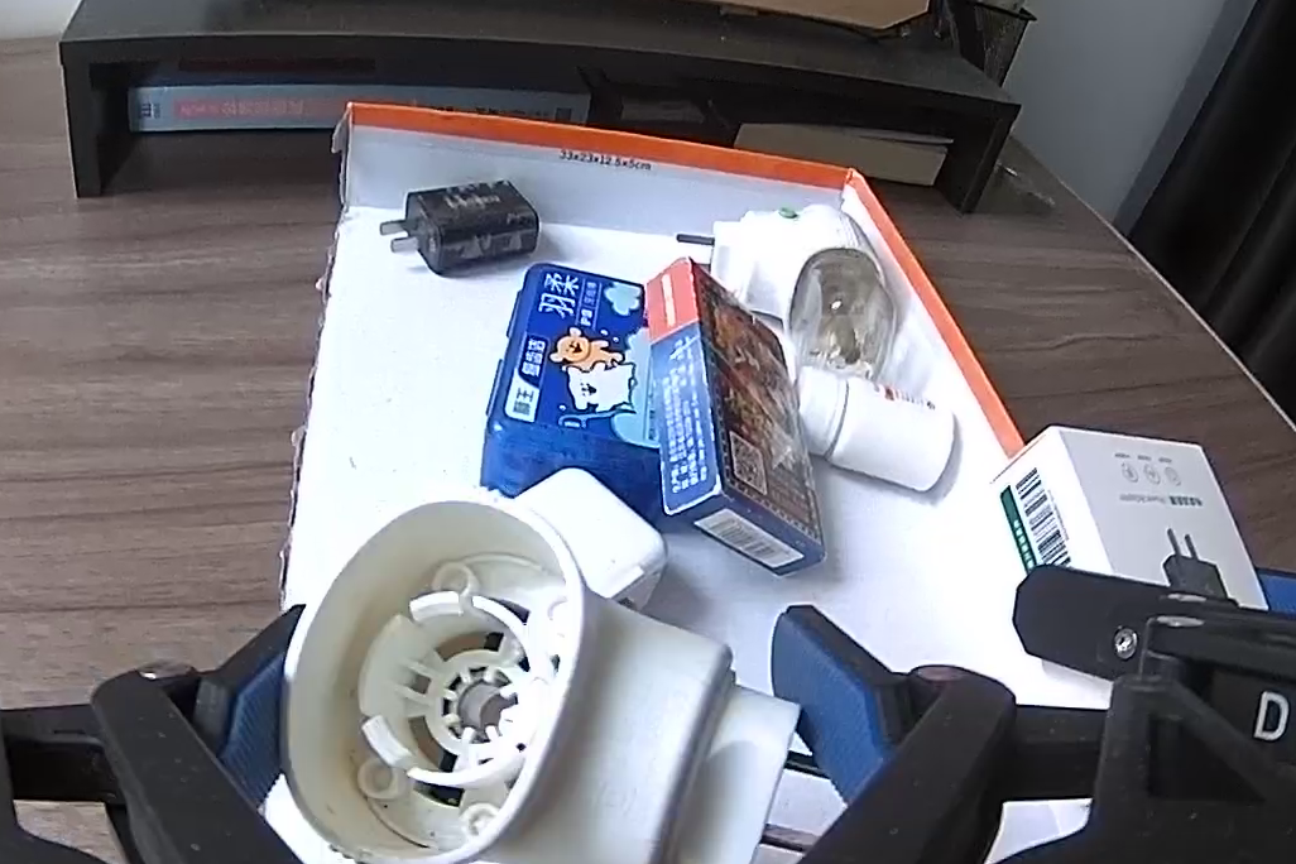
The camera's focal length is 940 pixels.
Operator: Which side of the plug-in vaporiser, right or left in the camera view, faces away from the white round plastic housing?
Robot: right
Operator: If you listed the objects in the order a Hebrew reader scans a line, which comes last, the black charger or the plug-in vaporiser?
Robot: the black charger
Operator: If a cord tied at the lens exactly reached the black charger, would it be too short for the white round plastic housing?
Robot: no
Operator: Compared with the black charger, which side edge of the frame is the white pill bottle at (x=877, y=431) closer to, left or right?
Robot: right
